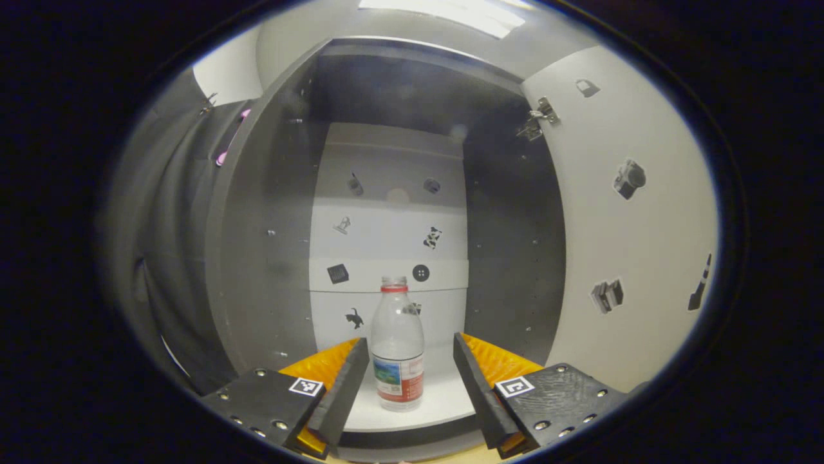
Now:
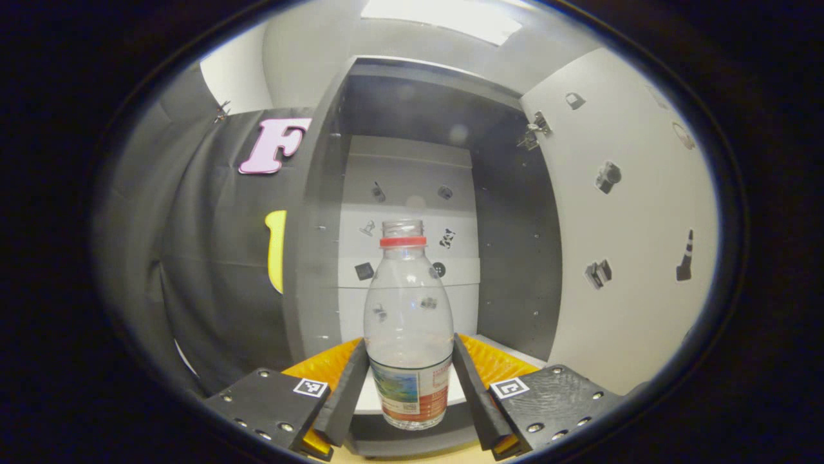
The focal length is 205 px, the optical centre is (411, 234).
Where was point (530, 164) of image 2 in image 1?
[531, 156]
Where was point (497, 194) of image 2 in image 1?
[490, 189]
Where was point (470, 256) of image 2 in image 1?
[458, 257]
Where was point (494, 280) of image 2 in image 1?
[484, 286]
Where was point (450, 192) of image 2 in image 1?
[438, 185]
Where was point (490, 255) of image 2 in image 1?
[480, 258]
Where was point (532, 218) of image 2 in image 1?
[531, 220]
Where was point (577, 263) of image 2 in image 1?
[582, 280]
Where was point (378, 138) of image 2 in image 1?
[359, 125]
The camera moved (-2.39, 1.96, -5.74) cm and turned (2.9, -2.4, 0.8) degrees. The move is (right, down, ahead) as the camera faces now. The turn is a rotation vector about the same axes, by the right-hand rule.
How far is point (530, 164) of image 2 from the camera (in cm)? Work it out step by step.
Match in image 1: (531, 156)
Lens distortion: too large to triangulate
Estimated depth ≈ 33.8 cm
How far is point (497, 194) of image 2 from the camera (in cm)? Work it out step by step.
Match in image 1: (490, 189)
Lens distortion: too large to triangulate
Estimated depth ≈ 45.7 cm
